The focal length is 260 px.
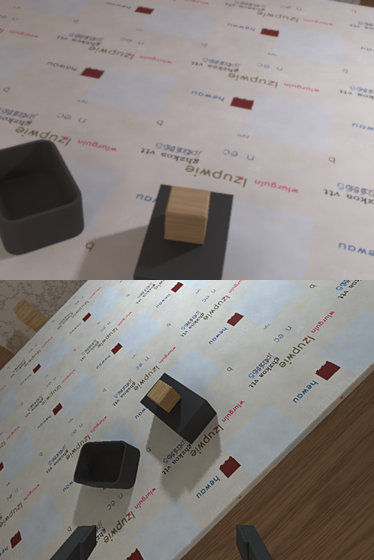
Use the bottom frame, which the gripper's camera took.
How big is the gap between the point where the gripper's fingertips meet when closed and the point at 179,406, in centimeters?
36.7

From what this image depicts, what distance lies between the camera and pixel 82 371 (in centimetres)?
78.6

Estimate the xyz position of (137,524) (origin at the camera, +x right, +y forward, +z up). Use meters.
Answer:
(-0.095, 0.510, -0.202)

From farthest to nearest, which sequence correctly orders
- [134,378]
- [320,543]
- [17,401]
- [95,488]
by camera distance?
[320,543] → [17,401] → [134,378] → [95,488]

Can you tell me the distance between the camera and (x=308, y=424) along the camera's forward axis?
449mm

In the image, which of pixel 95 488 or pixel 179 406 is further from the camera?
pixel 95 488

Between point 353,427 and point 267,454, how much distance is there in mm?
921

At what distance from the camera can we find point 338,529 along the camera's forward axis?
3.419 ft

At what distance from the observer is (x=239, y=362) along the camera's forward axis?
55.9 cm

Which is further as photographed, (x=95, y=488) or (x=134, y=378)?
(x=134, y=378)

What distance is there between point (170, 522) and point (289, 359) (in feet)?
1.255

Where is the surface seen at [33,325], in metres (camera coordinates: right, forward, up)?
(-0.881, 1.516, 0.542)

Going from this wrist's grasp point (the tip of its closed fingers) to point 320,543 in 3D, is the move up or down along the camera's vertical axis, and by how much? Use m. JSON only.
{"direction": "down", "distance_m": 0.426}

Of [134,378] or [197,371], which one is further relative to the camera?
[134,378]

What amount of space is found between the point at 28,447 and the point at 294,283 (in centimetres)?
79.9

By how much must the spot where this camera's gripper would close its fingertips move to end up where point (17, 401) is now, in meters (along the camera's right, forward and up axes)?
(-0.546, 0.725, 0.126)

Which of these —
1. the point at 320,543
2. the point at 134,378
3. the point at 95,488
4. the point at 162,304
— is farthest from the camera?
the point at 320,543

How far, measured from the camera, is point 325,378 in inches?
18.36

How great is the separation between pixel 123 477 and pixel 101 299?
672 mm

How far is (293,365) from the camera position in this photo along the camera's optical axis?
50.3cm

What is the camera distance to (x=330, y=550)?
40.42 inches

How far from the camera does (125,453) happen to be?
53.0 cm

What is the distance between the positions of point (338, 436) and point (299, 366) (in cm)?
83.7

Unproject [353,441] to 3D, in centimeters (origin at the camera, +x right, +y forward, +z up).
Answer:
(71.6, 114.1, -9.3)

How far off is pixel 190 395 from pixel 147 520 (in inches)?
9.97

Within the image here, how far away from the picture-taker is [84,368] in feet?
2.582

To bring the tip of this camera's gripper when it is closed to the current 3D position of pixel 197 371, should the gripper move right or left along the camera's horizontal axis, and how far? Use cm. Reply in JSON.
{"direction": "right", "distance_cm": 3.5}
